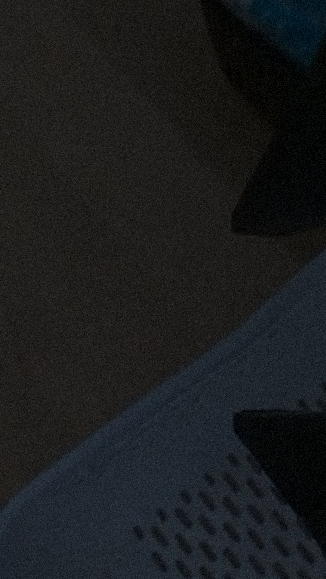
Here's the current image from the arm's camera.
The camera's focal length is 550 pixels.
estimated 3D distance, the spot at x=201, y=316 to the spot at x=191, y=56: 11 cm
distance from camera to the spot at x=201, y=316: 21 cm
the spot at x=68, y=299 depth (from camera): 22 cm
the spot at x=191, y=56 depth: 25 cm
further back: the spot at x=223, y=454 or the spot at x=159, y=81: The spot at x=159, y=81
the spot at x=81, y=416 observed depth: 20 cm
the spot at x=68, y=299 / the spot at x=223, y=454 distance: 9 cm
